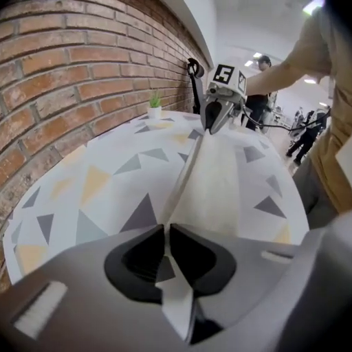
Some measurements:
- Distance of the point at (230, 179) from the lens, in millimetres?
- 188 millimetres
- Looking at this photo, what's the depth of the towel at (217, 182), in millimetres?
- 171 millimetres
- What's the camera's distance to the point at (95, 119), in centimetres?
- 24.2 centimetres
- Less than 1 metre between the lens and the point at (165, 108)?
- yep
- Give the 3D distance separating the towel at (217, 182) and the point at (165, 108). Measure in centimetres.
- 67.1 centimetres
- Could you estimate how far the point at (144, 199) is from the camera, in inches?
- 6.0 inches
